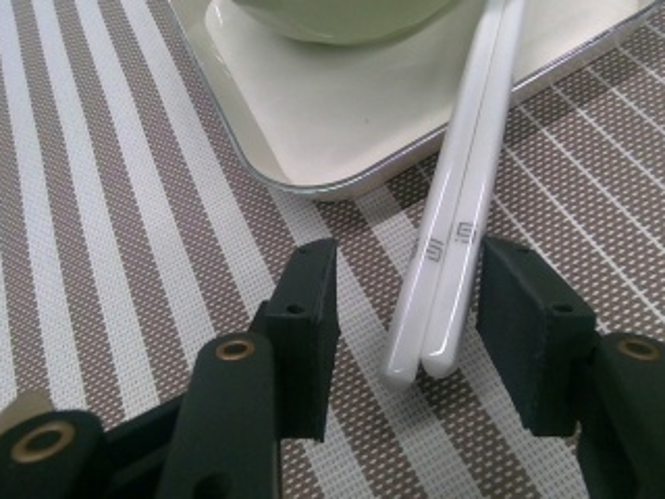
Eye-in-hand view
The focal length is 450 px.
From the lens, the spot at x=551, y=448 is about 10.1cm away.
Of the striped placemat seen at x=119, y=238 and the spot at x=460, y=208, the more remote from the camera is the striped placemat seen at x=119, y=238.
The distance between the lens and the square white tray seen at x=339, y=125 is 15.5cm.
